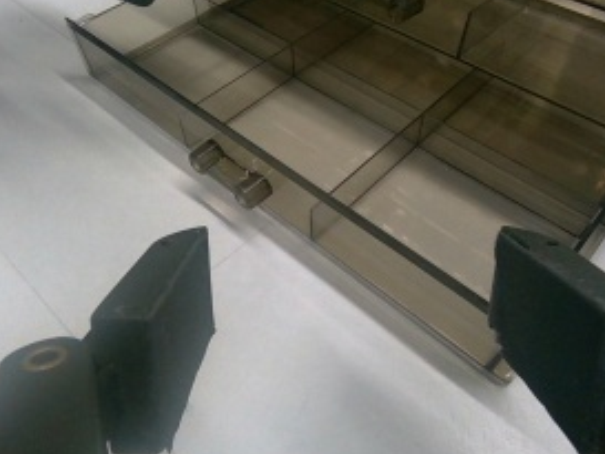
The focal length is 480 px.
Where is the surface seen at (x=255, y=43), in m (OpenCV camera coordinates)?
(-0.024, -0.094, 0.248)

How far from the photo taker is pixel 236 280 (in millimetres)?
168

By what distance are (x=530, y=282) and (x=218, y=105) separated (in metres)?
0.172

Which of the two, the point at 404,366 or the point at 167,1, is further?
the point at 167,1

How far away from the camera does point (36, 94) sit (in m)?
0.233

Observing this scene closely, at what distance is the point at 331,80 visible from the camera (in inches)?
9.10

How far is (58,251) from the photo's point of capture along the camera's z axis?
0.577 ft

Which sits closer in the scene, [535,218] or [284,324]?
[284,324]

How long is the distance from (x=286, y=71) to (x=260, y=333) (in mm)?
136

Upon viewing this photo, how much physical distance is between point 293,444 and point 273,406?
0.012 m

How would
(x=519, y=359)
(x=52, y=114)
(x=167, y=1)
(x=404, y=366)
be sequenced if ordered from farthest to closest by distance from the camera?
(x=167, y=1) > (x=52, y=114) > (x=404, y=366) > (x=519, y=359)

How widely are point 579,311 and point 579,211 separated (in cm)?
12.7

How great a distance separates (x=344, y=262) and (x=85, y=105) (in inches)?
5.83

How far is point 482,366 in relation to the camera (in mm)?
146

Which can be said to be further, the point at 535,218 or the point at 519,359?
the point at 535,218

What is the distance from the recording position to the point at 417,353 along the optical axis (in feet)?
0.494

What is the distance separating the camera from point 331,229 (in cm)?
16.0

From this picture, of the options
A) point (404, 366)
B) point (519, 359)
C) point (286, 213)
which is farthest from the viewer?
point (286, 213)

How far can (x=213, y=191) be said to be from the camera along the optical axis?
0.193 metres

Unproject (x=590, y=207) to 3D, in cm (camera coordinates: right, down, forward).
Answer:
(11.0, -0.8, 18.2)

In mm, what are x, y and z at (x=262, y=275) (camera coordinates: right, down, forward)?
(-14, 17, 169)

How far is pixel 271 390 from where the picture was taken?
14.4 cm

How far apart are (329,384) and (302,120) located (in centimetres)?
12.2
